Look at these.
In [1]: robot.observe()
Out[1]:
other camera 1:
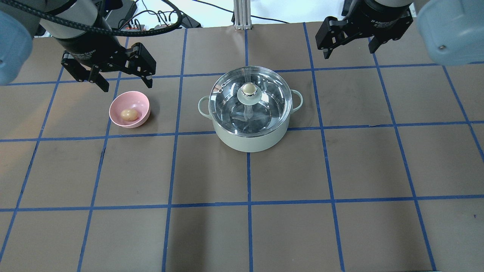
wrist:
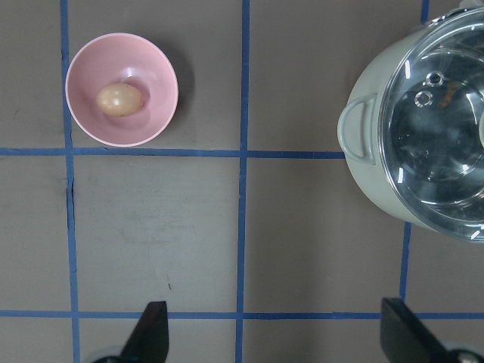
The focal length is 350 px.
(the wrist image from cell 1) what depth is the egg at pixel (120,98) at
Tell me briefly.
Depth: 44.0 cm.
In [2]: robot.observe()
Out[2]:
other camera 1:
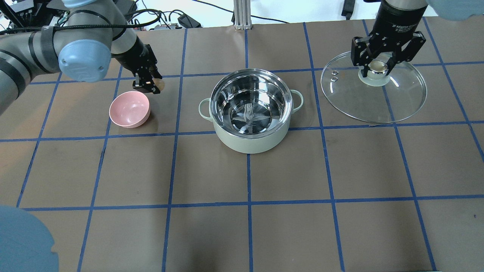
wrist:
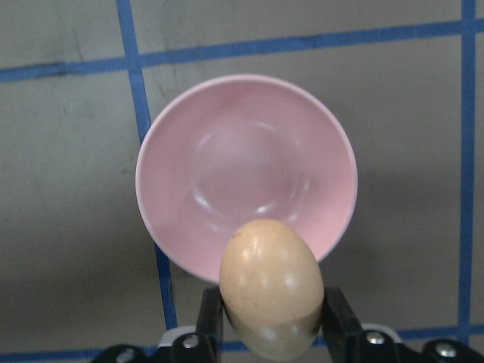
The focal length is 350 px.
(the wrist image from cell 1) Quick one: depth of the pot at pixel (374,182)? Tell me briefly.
I'd say 39.5 cm.
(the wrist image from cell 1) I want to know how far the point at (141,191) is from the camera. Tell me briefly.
Looks like 49.1 cm.
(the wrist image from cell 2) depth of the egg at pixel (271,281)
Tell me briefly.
The depth is 13.5 cm.
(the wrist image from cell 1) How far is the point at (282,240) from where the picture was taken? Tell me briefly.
50.3 cm from the camera.
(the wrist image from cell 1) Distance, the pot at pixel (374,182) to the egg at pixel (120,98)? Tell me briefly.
I'd say 32.4 cm.
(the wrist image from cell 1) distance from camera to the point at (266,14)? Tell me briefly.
Looks like 46.8 cm.
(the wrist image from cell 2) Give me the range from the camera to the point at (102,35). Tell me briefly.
Approximately 26.6 cm.
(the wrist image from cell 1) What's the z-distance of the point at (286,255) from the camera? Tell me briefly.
I'd say 50.6 cm.
